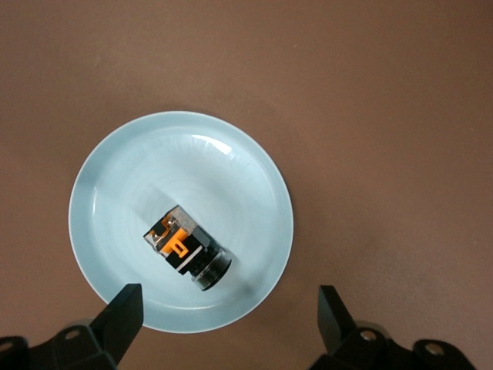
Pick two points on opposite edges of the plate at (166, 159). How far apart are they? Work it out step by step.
True span ≈ 18.7 cm
Edge pixels: (84, 162), (278, 279)
Span in pixels = √((278 − 84)² + (279 − 162)²) = 227 px
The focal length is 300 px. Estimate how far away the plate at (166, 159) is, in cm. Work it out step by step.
Depth = focal length × true span ÷ span in pixels = 300 × 18.7 ÷ 227 = 24.7 cm
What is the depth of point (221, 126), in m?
0.239
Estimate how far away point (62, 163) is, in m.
0.260
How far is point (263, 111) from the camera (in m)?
0.252
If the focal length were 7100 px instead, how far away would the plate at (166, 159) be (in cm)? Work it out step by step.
Depth = focal length × true span ÷ span in pixels = 7100 × 18.7 ÷ 227 = 584.9 cm
